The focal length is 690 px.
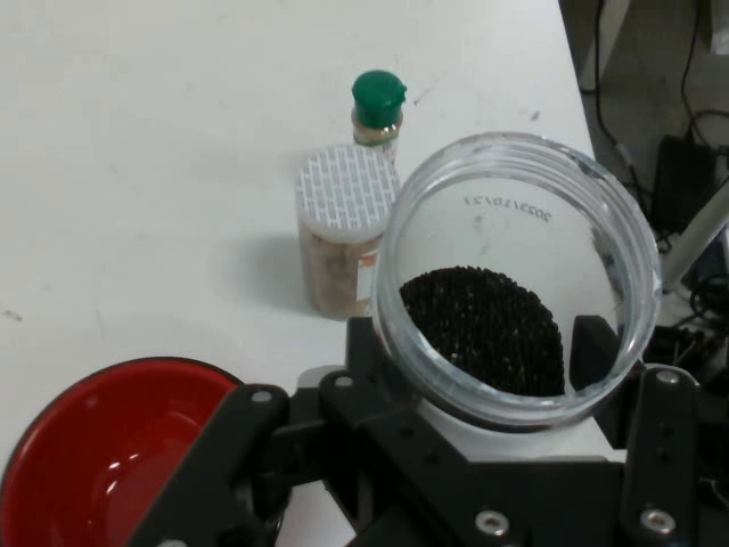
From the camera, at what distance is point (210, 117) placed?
594mm

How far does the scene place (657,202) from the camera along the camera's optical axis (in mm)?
1231

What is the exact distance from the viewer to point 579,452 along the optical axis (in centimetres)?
45.7

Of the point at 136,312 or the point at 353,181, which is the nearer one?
the point at 353,181

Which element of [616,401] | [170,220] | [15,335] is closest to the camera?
[616,401]

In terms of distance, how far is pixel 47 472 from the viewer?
0.397 m

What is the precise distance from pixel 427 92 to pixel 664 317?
0.710 metres

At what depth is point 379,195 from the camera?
0.410 metres

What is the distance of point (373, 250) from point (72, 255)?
0.804ft

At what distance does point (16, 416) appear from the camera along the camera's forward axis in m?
0.461

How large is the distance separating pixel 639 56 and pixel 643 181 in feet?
1.077

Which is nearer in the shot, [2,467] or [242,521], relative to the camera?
[242,521]

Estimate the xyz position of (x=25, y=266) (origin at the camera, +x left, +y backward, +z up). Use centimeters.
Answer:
(25.3, -51.8, 0.5)

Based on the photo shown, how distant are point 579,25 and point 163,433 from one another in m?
1.385

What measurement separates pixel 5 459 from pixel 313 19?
0.456 m

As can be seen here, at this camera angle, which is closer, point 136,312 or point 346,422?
point 346,422

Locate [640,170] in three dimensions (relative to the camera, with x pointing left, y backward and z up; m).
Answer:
(-0.509, -1.284, 0.189)

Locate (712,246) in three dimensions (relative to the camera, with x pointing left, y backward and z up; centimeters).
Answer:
(-56.8, -113.9, 4.3)

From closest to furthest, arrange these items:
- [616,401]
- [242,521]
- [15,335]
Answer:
[242,521]
[616,401]
[15,335]

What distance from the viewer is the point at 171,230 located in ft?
1.759

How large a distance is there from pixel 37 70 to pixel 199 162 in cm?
18.4

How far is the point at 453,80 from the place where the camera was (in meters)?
0.623

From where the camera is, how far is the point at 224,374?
0.416m
